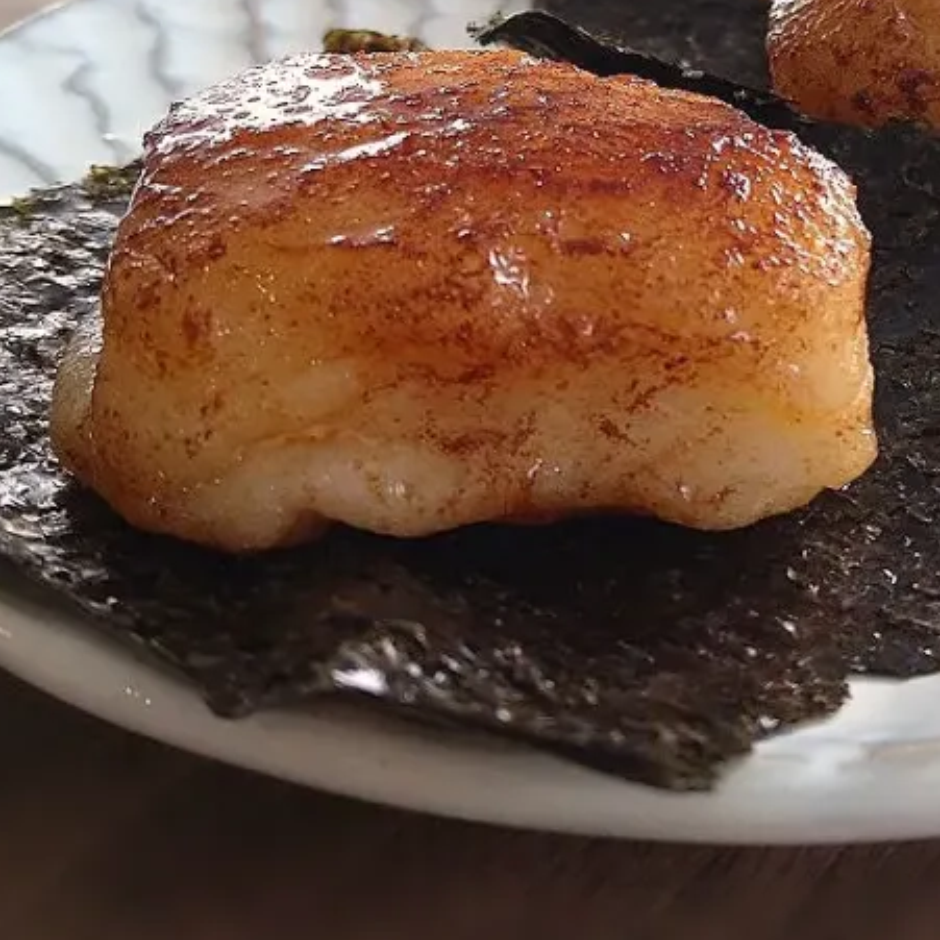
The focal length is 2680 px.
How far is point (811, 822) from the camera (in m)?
0.156
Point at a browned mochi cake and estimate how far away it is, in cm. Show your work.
Location: (472, 305)
Edge pixels: (78, 336), (859, 292)
Size in pixels = √((859 − 78)² + (336 − 292)²) = 782 px
True size ≈ 5.2 cm
Distance = focal length × true size ÷ size in pixels = 2680 × 5.2 ÷ 782 = 17.8 cm
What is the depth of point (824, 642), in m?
0.171
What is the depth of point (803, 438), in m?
0.176
